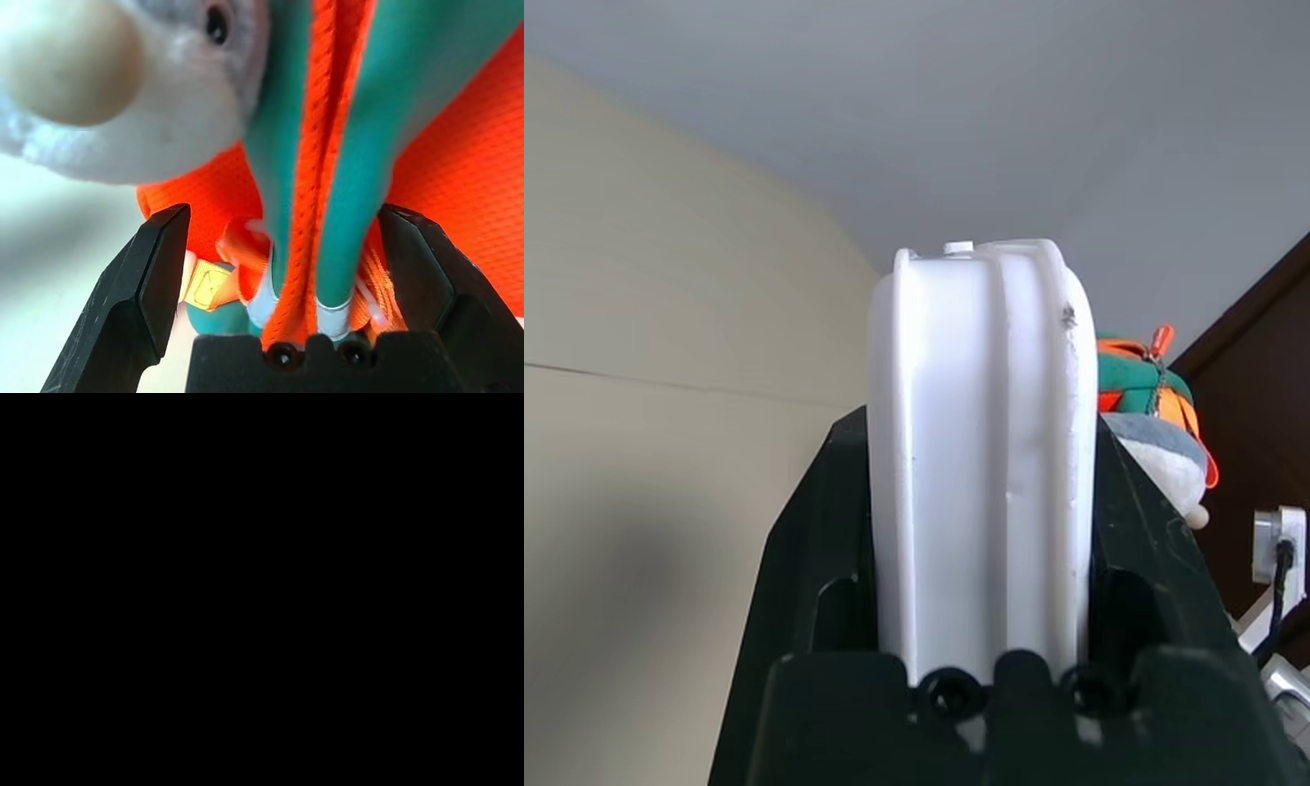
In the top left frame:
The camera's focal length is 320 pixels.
Q1. Does point (368, 68) appear deeper in the image than point (494, 188)?
Options: Yes | No
A1. No

Q2. Pick the farther one: point (129, 326) or point (215, 183).
Options: point (129, 326) | point (215, 183)
A2. point (215, 183)

Q3. Work out how far point (129, 326) is from point (388, 96).
Options: 0.155 m | 0.079 m
A3. 0.079 m

Q4. Estimate the camera's range to point (388, 96).
Options: 0.040 m | 0.022 m | 0.073 m
A4. 0.073 m

Q5. What depth would a depth sensor at the camera report for point (50, 48)?
Options: 0.016 m | 0.055 m | 0.037 m | 0.025 m
A5. 0.055 m

Q6. What's the distance from my viewpoint to point (494, 316)?
Options: 0.031 m | 0.067 m
A6. 0.067 m

Q7. I need the actual distance from point (494, 188) to point (215, 183), not the on-screen one.
Options: 0.107 m | 0.055 m | 0.028 m
A7. 0.107 m

Q8. How far apart are point (50, 48) and point (494, 316) in real space, point to point?
Options: 0.101 m | 0.440 m | 0.211 m | 0.921 m
A8. 0.101 m

